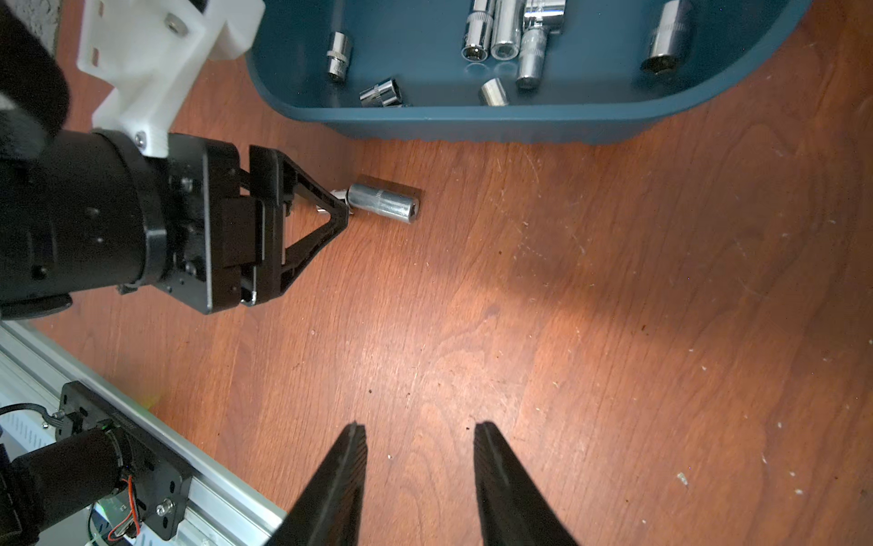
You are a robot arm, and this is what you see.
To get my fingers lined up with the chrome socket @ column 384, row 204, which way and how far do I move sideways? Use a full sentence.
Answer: Centering the tool tip on the chrome socket @ column 384, row 204 calls for a sideways translation of 2.9 cm left.
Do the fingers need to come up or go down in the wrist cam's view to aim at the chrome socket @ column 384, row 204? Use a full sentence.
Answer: As shown by the wrist cam, the gripper reaches the chrome socket @ column 384, row 204 in aim by moving up.
